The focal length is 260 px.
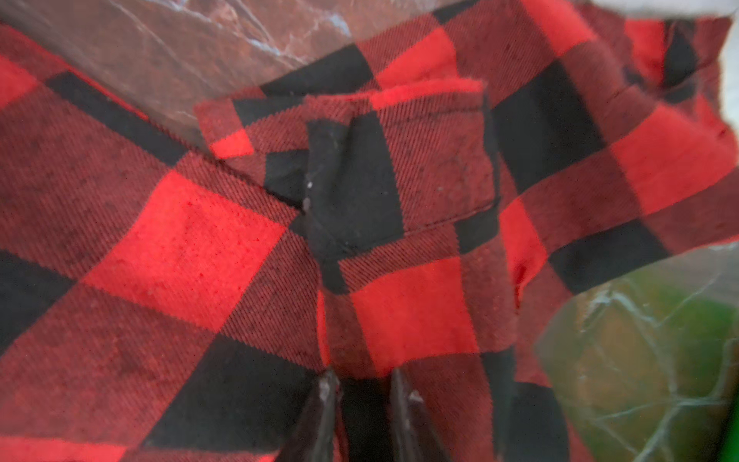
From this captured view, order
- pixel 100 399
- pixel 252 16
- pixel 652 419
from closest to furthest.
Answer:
1. pixel 100 399
2. pixel 252 16
3. pixel 652 419

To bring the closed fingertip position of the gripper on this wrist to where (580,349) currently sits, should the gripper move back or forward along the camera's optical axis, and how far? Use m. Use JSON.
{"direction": "forward", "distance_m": 0.048}

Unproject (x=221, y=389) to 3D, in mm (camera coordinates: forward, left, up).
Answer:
(80, 42, -45)

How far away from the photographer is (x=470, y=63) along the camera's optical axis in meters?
0.11

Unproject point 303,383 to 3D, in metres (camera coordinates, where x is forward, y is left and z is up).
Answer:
(0.088, 0.019, -0.048)

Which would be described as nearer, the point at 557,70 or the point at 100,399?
the point at 100,399

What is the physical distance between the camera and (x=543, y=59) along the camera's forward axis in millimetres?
108

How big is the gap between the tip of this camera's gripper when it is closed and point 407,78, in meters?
0.11

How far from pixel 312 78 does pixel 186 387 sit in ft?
0.33

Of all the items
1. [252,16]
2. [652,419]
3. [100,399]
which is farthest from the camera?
[652,419]

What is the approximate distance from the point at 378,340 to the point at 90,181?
3.73 inches

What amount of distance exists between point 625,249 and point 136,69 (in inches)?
7.74

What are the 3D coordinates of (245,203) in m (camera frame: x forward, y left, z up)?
(0.082, 0.036, 0.009)

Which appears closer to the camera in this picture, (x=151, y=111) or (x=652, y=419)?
(x=151, y=111)

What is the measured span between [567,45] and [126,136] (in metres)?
0.16

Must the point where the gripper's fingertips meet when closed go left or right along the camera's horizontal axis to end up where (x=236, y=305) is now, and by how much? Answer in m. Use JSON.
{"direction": "left", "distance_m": 0.038}

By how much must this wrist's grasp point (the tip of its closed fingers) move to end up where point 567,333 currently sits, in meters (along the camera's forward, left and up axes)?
(0.045, -0.113, 0.000)

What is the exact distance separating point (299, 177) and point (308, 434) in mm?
67

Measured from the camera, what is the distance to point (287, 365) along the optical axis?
0.09 m

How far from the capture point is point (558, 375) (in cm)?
14.0

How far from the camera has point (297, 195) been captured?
86mm

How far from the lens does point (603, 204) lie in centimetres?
11.0

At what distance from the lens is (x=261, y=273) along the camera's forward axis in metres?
0.08

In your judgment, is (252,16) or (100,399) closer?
(100,399)

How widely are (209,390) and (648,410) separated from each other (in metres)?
0.25

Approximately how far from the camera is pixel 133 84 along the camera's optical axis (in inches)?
3.25

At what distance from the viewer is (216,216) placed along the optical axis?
8.1 cm
